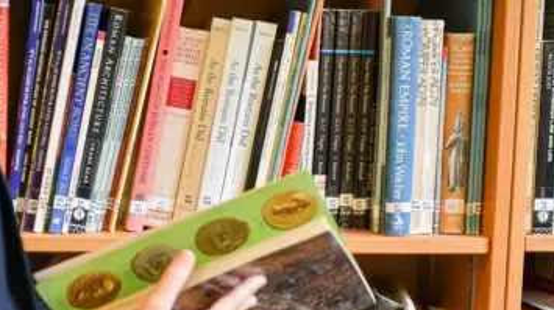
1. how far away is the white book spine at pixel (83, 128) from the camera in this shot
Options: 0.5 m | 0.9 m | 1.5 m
1.5 m
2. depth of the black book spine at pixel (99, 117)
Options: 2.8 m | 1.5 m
1.5 m
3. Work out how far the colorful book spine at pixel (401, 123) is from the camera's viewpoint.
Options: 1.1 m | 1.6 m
1.6 m
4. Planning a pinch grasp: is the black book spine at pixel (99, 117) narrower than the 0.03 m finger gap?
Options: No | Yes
Yes
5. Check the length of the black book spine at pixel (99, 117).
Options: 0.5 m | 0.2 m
0.2 m
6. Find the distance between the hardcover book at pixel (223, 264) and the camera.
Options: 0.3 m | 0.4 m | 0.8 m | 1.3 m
1.3 m
